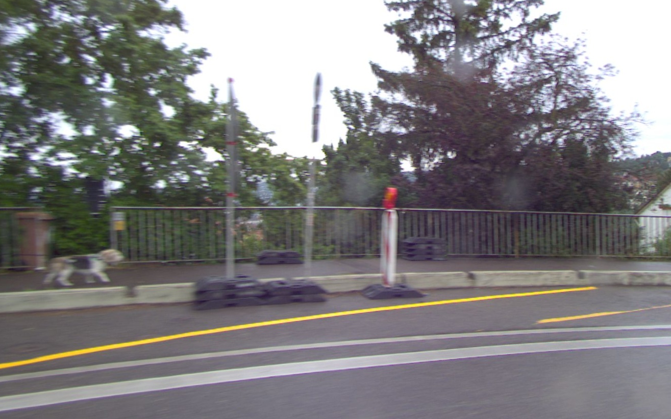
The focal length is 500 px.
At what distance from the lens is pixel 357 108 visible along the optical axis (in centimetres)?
1623

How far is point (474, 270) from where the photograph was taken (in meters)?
7.68

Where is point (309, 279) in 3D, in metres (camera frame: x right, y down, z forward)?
(-0.35, 0.93, 6.97)

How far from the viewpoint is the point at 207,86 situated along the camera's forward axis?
12405 millimetres

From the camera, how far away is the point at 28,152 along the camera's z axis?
10.8 m

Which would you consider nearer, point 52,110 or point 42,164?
point 42,164

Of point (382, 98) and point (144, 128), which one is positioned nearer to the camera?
point (144, 128)

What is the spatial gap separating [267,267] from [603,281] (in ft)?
18.6

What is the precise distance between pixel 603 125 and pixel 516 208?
260 cm

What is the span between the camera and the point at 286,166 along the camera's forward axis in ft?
38.9

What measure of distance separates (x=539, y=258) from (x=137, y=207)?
8688mm

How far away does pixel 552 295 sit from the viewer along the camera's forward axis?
7.20 m

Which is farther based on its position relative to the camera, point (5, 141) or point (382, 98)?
point (382, 98)

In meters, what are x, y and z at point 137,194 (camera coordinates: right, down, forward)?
(-4.06, -0.29, 10.53)

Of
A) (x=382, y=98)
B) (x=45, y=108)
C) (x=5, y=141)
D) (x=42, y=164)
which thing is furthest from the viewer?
(x=382, y=98)

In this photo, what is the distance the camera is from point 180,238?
10.4 m

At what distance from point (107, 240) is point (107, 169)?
1.92 m

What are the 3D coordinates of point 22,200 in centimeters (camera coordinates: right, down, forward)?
(-556, -15, 926)

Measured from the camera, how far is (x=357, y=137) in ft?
54.2

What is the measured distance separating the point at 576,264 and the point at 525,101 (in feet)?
11.6

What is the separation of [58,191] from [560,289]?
8.82 metres

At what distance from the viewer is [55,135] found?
9.37 metres

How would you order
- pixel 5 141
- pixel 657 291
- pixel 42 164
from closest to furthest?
pixel 657 291 → pixel 42 164 → pixel 5 141
